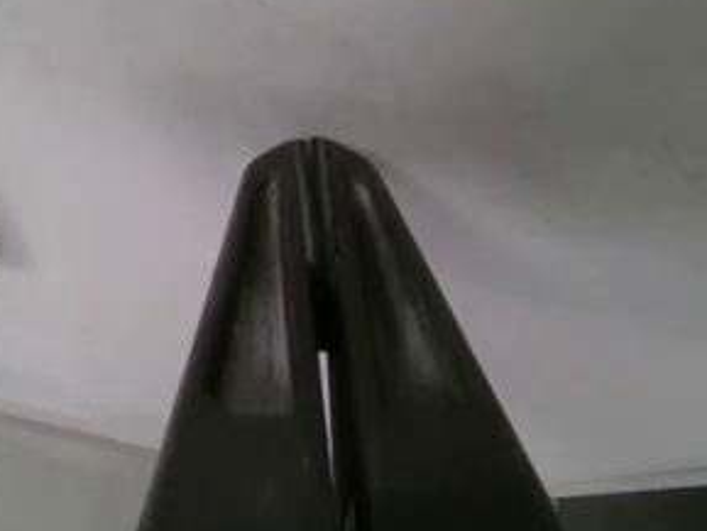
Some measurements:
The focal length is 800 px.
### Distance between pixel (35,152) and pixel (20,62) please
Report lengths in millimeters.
40 millimeters

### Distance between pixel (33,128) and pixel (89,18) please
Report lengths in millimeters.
51 millimeters

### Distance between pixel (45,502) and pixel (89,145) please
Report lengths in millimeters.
787 millimeters

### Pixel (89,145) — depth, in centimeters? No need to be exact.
18 centimeters

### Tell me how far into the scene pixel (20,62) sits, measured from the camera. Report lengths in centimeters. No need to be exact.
15 centimeters

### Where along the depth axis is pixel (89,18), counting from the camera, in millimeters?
133 millimeters

